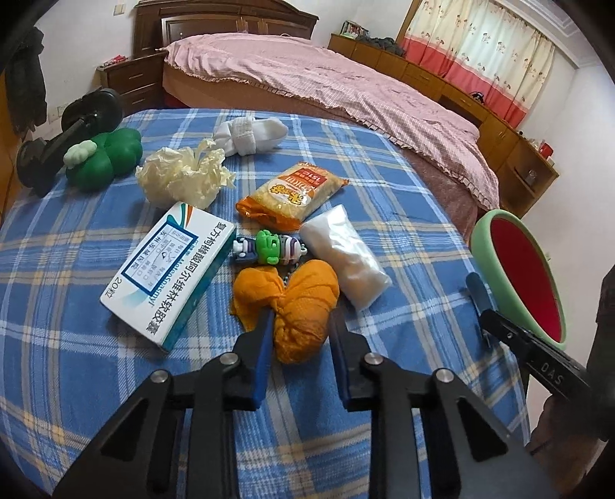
**Question:** What's the z-distance of the white sock at (250, 134) from the camera in inches?
**Answer:** Maybe 8.0in.

**Question:** Is the white box at (169, 269) or is the crumpled tissue at (181, 179) the farther one from the camera?
**Answer:** The crumpled tissue is the farther one.

**Question:** camera-to-green toy at (269, 248) minus camera-to-orange wad at (296, 307) in inches?
**Answer:** Close to 1.2in.

**Question:** Camera distance of the snack pack at (292, 196) in inches?
**Answer:** I'd say 6.8in.

**Question:** Which is nearer to us in this shot, the spot at (314, 286) or the spot at (386, 210)?
**Answer:** The spot at (314, 286) is closer.

**Question:** How far do you reckon the orange wad at (296, 307) is from the white box at (169, 269) in inches?
**Answer:** Somewhere around 2.9in.

**Question:** Tell me the distance between the white sock at (250, 134) and the spot at (339, 449). Use inches.
**Answer:** Roughly 10.1in.

**Question:** Can you tell how far the spot at (333, 141) is from the camera in inches?
**Answer:** 11.4in.

